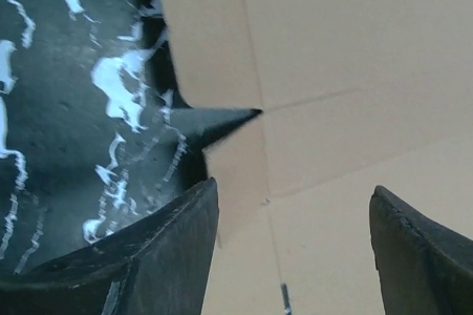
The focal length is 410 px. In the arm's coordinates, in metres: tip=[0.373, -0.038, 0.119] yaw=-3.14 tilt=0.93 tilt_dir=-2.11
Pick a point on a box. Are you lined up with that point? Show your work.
Box: pixel (357, 13)
Going straight down, the gripper lands at: (190, 158)
Error right in the picture ≈ 0.119 m
Error up in the picture ≈ 0.094 m
Picture right, in the arm's axes = (cos(yaw), sin(yaw)) = (cos(-3.14), sin(-3.14)) = (-1.000, -0.002)
Picture up, in the arm's axes = (-sin(yaw), cos(yaw)) = (0.002, -1.000)
Move = error right * picture right + error up * picture up = 0.119 * (-1.000, -0.002) + 0.094 * (0.002, -1.000) = (-0.119, -0.094) m
New position = tip + move = (0.373, -0.038) + (-0.119, -0.094) = (0.254, -0.132) m
Length of the move = sqrt((-0.119)^2 + (-0.094)^2) = 0.152 m
Lined up (within 0.02 m)? 0.152 >= 0.02, so no
